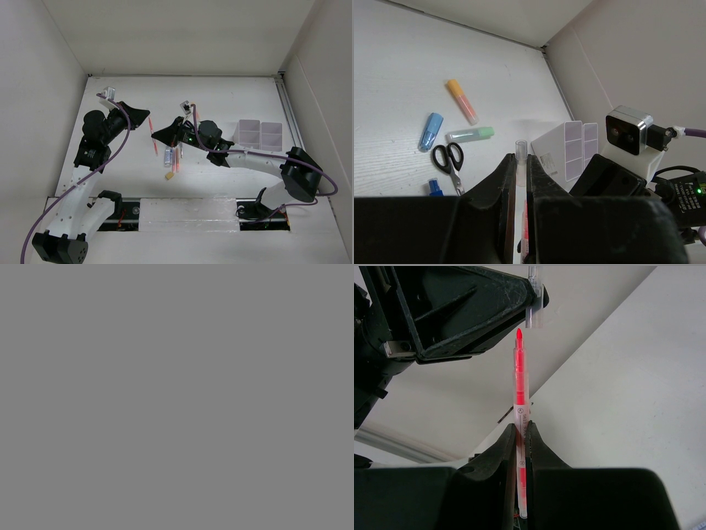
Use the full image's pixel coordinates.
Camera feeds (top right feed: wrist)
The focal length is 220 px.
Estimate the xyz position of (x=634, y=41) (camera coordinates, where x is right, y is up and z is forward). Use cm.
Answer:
(36.4, 33.0, 75.2)

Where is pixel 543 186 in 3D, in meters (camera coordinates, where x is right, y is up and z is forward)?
(0.005, -0.021, 0.088)

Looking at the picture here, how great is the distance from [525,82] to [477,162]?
37.5 centimetres

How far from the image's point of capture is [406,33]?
49.1 cm

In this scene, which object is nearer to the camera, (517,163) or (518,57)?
(517,163)

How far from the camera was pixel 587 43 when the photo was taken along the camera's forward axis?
2.828 feet

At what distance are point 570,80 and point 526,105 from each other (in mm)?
325

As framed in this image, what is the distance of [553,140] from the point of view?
58.2 centimetres

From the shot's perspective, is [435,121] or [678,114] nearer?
[435,121]

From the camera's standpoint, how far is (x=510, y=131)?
60.2cm

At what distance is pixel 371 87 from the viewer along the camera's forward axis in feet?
1.29

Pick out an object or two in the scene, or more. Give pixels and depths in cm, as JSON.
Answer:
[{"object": "blue marker", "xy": [431, 131], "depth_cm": 42.7}, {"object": "green marker", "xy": [471, 134], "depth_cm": 48.9}, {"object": "orange marker", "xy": [462, 101], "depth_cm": 50.9}]

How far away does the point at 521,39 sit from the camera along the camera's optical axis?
0.84m

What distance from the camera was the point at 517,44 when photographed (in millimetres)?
812

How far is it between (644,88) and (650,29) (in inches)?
7.63

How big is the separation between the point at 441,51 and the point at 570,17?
0.53m

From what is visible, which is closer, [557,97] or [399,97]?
[399,97]

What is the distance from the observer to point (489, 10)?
2.089ft
